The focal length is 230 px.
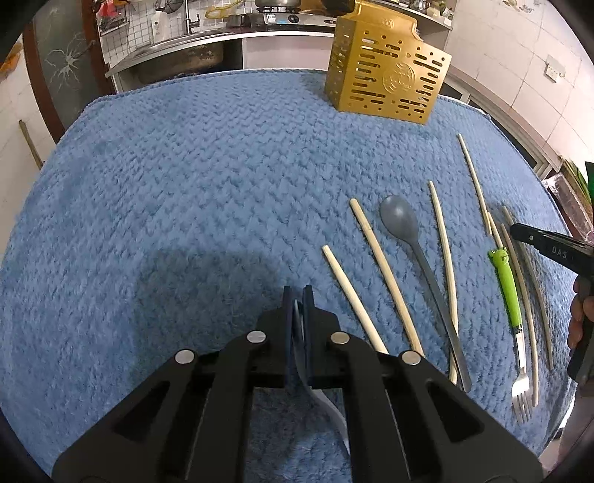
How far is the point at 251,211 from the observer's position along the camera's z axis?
16.7 cm

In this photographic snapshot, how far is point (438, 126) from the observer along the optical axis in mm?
295

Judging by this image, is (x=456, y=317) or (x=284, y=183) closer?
(x=456, y=317)

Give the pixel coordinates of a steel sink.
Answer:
(182, 55)

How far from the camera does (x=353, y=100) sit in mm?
253

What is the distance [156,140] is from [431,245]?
298 mm

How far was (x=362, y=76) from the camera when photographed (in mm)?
222

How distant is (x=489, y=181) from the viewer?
9.24 inches

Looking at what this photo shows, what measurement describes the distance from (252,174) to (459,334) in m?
0.211

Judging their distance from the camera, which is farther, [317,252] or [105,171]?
[105,171]

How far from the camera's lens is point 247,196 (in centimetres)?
17.4

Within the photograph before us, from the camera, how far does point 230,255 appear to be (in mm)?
147

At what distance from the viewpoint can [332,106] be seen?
27.3 cm

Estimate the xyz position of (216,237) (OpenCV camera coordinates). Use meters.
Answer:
(-0.055, 0.001, 0.153)

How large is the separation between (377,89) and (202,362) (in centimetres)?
32.0

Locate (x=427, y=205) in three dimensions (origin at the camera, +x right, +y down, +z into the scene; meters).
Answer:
(0.122, -0.029, 0.189)

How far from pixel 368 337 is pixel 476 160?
12.81 inches

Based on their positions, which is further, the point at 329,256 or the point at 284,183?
the point at 284,183
